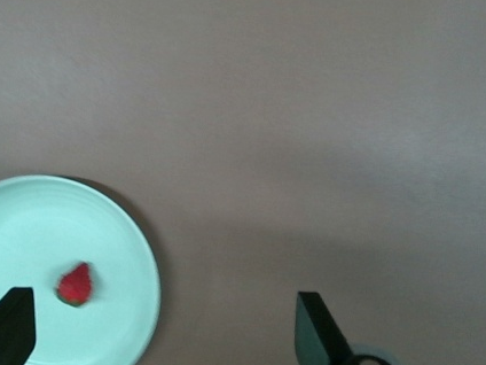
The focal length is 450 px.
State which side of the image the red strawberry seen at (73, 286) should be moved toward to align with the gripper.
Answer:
right
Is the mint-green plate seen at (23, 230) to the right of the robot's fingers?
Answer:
no
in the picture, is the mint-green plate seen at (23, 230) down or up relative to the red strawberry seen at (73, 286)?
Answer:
up
